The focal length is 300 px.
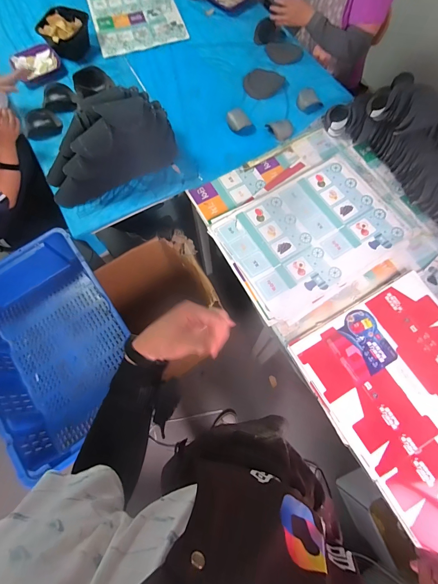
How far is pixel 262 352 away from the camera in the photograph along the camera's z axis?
5.457 feet

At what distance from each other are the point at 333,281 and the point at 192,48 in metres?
1.271

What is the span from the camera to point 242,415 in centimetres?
167.0

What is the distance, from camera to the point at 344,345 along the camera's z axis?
889mm

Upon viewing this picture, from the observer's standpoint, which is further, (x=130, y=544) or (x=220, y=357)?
(x=220, y=357)

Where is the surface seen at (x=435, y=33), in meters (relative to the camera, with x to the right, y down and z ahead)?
(1.309, -1.563, 1.803)

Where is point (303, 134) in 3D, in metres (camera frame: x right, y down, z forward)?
(0.334, -0.621, 1.178)

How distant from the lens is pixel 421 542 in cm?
73.8

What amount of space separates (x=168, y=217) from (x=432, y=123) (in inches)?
55.40

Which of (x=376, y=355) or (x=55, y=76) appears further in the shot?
(x=55, y=76)

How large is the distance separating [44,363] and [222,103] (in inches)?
48.18

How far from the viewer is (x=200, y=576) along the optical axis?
24.0 cm

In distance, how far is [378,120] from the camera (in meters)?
1.068

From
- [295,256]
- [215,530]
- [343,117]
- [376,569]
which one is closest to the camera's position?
[215,530]

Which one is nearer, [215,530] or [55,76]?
[215,530]

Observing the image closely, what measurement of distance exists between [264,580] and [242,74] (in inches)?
62.79

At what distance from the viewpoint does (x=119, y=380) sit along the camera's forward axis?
446 millimetres

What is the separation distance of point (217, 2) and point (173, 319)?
182.7cm

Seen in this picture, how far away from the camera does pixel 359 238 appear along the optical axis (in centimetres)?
101.7

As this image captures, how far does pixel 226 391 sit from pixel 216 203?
1073 millimetres

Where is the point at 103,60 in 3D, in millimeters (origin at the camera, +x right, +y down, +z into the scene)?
(-530, -1068, 1376)

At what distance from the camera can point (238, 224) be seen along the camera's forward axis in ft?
3.360

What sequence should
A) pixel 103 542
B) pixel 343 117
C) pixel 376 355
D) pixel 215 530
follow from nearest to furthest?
pixel 103 542
pixel 215 530
pixel 376 355
pixel 343 117
